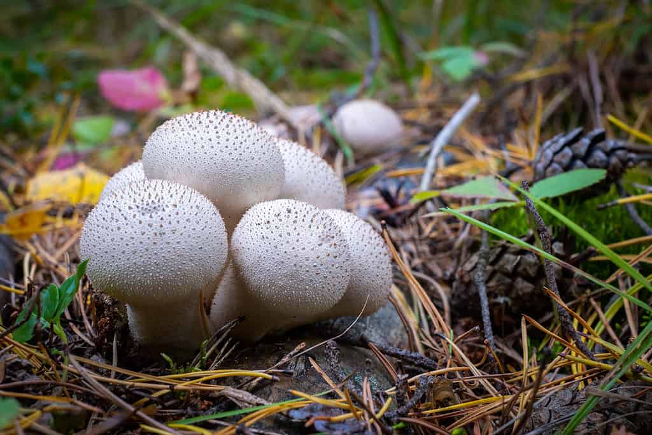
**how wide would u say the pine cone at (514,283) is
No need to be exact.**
Approximately 28 mm

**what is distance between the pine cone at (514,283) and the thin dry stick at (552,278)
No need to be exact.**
Approximately 40 mm

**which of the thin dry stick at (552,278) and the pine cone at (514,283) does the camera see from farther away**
The pine cone

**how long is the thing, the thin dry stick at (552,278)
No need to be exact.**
Approximately 57 mm

